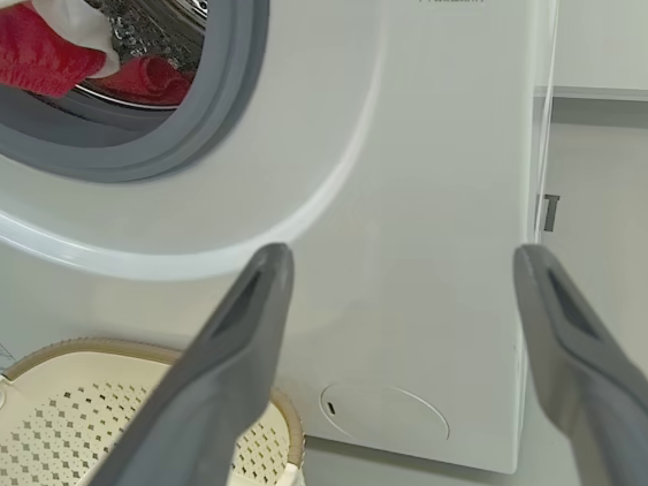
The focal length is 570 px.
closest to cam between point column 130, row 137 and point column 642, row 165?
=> I'd say point column 130, row 137.
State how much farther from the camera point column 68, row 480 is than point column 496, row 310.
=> By about 20.4 centimeters.
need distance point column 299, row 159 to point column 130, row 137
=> It comes to 12.2 centimeters.
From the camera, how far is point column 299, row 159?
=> Depth: 31.4 centimeters.
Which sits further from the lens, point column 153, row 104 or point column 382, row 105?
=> That's point column 153, row 104.
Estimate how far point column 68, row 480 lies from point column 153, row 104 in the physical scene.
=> About 33.9 centimeters.
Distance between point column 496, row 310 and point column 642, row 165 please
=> I get 56.7 centimeters.
